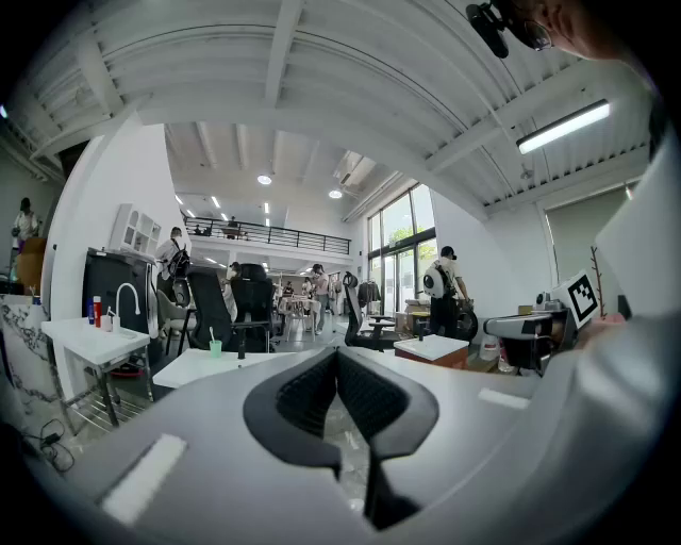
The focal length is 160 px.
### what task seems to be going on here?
it's not clear, since the gripper isn't holding anything and is just facing out into a busy room.

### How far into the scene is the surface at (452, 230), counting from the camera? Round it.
316 centimeters

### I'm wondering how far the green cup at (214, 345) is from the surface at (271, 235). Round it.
613 centimeters

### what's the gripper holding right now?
nothing, it's empty

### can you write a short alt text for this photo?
a fisheye view from a gripper in a bright, white, high-ceilinged room with people, office chairs and a small sink.

